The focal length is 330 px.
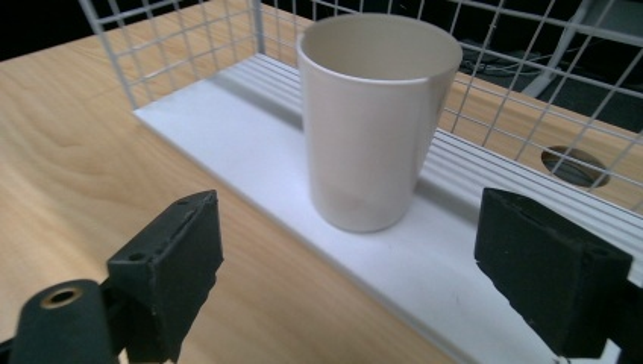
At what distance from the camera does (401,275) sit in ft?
0.589

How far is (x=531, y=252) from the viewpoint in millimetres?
73

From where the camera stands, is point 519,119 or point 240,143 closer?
point 240,143

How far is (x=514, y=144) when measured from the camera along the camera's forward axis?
0.286 m

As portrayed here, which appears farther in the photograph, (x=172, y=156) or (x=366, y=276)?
(x=172, y=156)

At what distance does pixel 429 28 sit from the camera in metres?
0.157

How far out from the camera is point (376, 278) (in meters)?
0.179

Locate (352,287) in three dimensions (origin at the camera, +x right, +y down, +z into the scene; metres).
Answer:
(0.018, 0.062, 0.192)

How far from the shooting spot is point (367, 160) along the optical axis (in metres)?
0.153

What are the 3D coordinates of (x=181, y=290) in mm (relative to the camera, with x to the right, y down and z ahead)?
(-29, 23, 68)

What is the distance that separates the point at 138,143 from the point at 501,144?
0.313m

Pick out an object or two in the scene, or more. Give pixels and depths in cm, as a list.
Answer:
- cup (376, 114): 13.4 cm

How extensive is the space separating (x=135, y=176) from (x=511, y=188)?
27.8 centimetres

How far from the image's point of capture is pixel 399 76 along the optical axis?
0.184m

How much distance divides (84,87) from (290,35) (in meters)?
0.246

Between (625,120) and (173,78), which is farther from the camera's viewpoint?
(625,120)

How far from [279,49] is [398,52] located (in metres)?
0.269

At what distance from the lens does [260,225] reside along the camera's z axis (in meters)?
0.223
